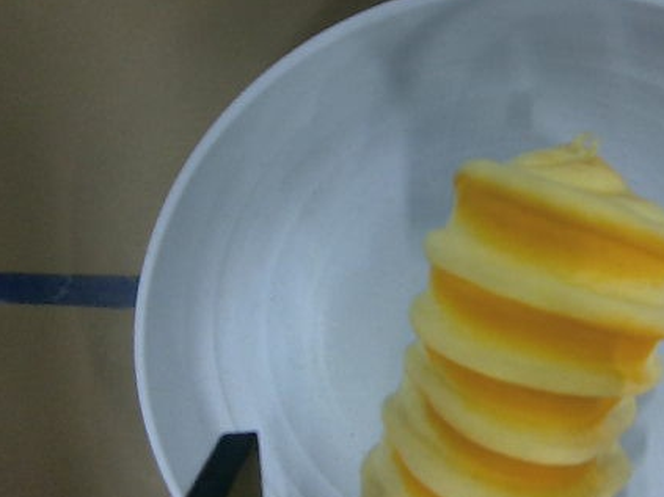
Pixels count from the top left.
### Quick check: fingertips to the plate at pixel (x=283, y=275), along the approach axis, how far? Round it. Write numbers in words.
Five centimetres

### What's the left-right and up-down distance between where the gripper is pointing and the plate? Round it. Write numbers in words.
Five centimetres left, three centimetres up

